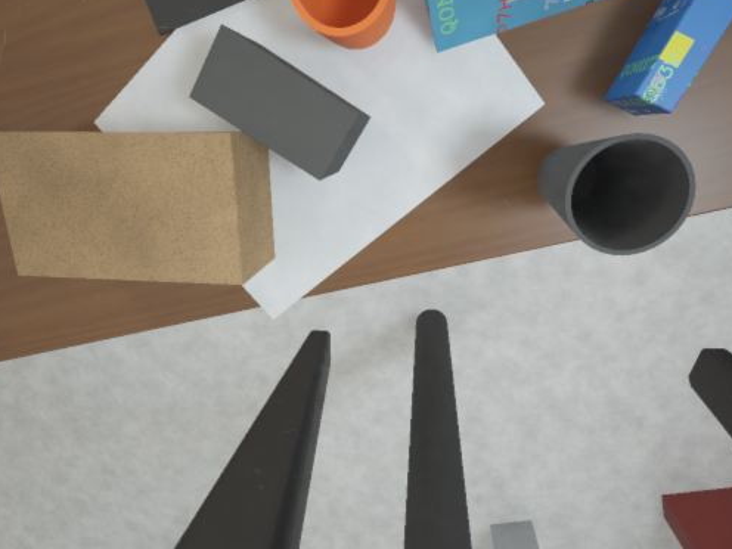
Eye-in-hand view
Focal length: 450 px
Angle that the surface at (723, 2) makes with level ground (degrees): 0
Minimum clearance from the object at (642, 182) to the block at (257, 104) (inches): 5
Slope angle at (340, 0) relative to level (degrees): 0
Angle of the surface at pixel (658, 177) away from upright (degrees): 5
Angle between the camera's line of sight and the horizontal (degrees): 71
